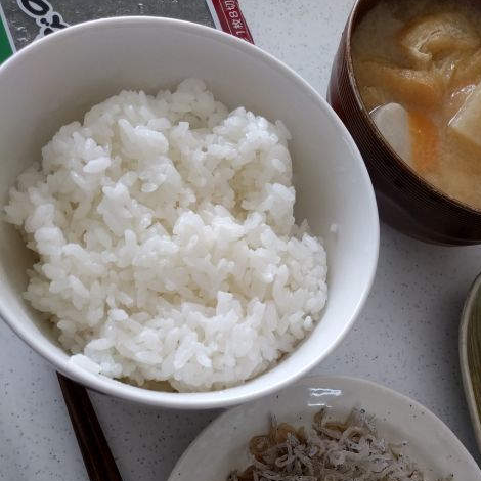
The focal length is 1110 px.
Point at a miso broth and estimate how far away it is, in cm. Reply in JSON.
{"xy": [465, 100], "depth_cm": 43.7}
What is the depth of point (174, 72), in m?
0.384
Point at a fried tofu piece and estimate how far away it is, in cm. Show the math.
Position in the image: (400, 83)
Opposite edges: (354, 69), (442, 95)
Apparent span = sqrt((442 - 354)**2 + (95 - 69)**2) = 92 px
Real span ~ 3.6 cm
Depth = focal length * real span / apparent span = 1110 * 3.6 / 92 = 43.4 cm
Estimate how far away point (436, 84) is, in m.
0.435
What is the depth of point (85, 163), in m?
0.362
